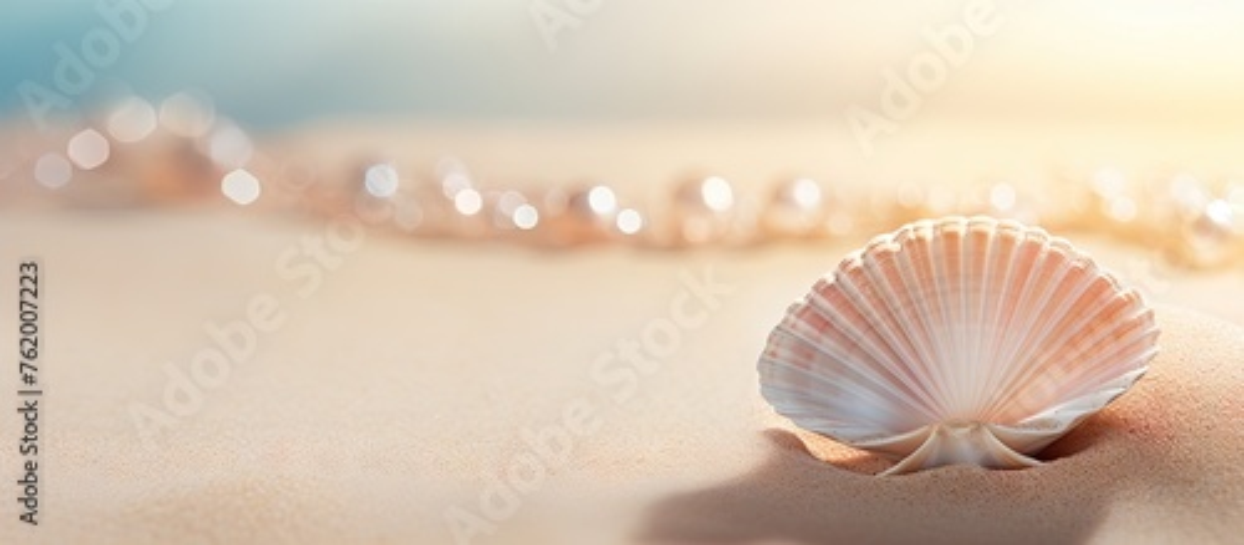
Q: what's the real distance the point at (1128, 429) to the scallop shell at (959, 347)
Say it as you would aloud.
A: thirty-five millimetres
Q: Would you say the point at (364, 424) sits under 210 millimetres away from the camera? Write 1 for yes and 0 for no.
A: 0
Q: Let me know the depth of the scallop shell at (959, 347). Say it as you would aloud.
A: four hundred twenty-four millimetres
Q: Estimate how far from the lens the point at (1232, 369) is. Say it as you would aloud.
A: four hundred thirty-eight millimetres
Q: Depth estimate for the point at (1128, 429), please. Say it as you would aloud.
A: four hundred twenty-six millimetres
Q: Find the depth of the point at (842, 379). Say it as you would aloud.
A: four hundred thirty-two millimetres
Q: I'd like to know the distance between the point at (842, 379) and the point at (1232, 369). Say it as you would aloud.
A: seventy-five millimetres
